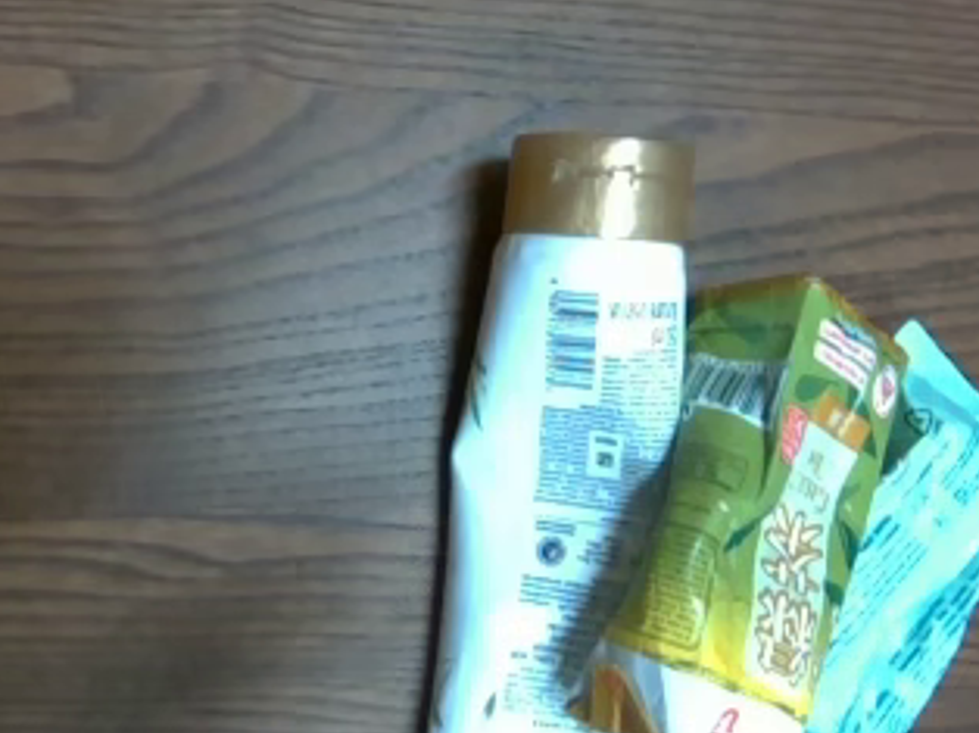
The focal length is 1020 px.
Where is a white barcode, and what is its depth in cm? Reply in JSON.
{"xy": [572, 304], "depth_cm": 25.7}
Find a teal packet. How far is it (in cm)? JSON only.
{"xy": [974, 497], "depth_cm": 29.3}
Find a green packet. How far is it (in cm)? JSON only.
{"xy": [712, 650], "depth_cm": 24.3}
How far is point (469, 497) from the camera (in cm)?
28.3
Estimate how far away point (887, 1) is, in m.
0.311
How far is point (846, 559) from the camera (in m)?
0.277
